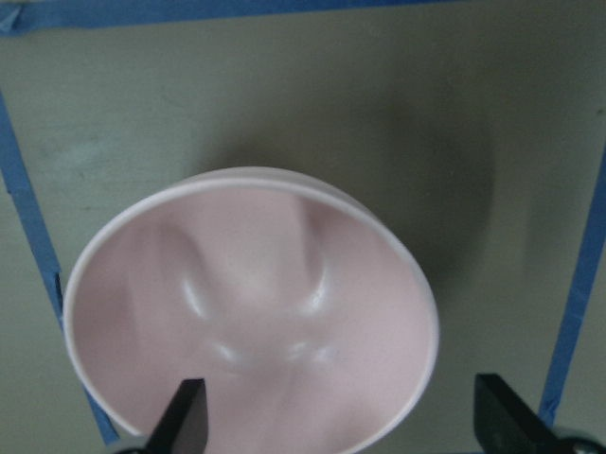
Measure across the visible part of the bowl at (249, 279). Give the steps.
Physical size ≈ 11.4 cm
Opposite edges: (64, 310), (436, 310)
Size in pixels = 436 − 64 = 372 px
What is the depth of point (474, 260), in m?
0.191
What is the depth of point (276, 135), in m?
0.168
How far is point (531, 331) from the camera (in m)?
0.208
